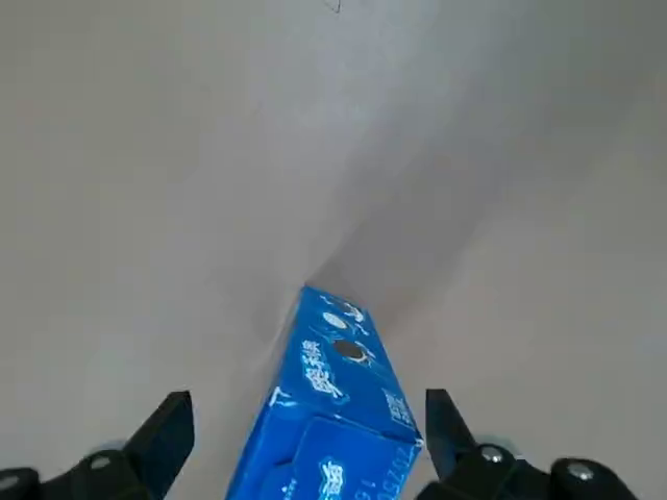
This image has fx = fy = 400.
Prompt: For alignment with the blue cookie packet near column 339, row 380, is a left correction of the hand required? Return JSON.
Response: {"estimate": false}

